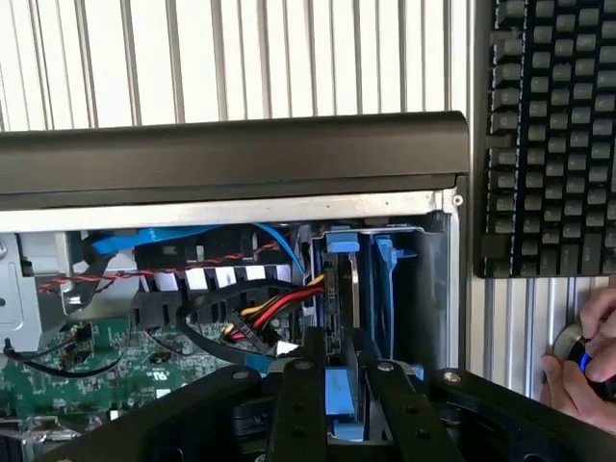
[request] Work out how far the black keyboard seen at (553,136) is from the camera's viewpoint. Answer in meters. Just the number.
[reply] 0.313
[request] what is distance of the point at (334,324) to the camera
Answer in meters. Just the number.
[reply] 0.208
[request] Say which is nearer to the lens: the point at (104,444) or the disk seen at (339,289).
[reply] point at (104,444)
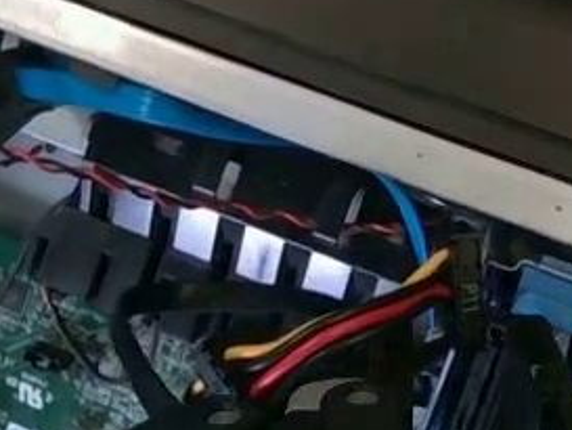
[request] Work out how far the point at (407,32) is from the camera's viewpoint. Answer in meters. Just the number.
[reply] 0.155
[request] what is distance of the point at (214,168) to the camera
Answer in meters. Just the number.
[reply] 0.232
[request] Say which is nearer to the lens: the point at (252,158) or the point at (449,162).
[reply] point at (449,162)
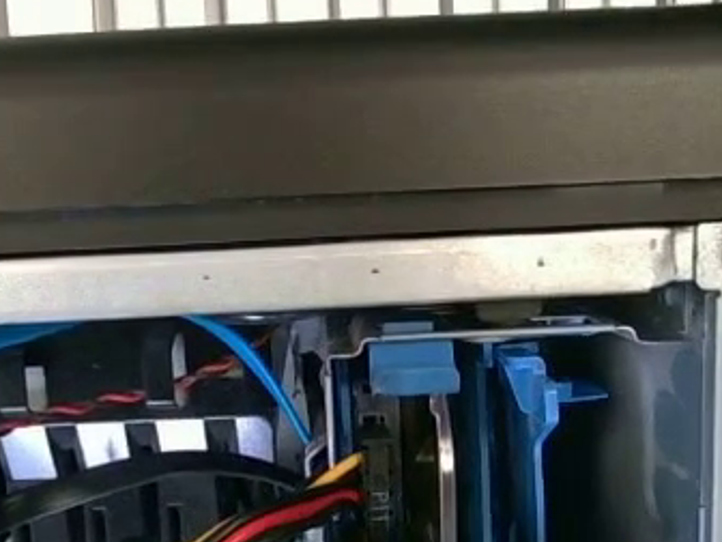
[request] Work out how far the point at (84,220) is from the camera's viewpoint. Answer in meters. Just the number.
[reply] 0.140
[request] what is distance of the disk seen at (445,480) to the camera
Answer in meters. Just the number.
[reply] 0.167
[request] Say which is nearer to the lens: the point at (263,338) or the point at (256,209).
[reply] point at (256,209)
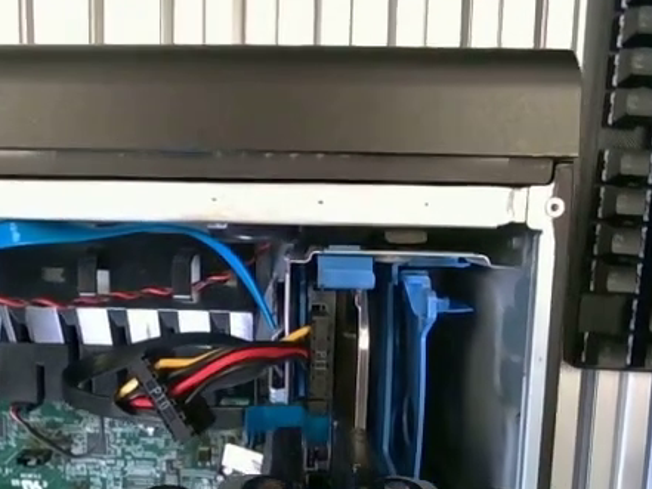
[request] Work out how far the empty blue carrier seen at (417,368) is from the camera's viewpoint. Answer in meters. Just the number.
[reply] 0.203
[request] what is distance of the point at (120,461) to the camera
Answer in meters. Just the number.
[reply] 0.311
[request] Say which is nearer to the lens: the disk seen at (342,355) or the point at (68,151).
[reply] point at (68,151)
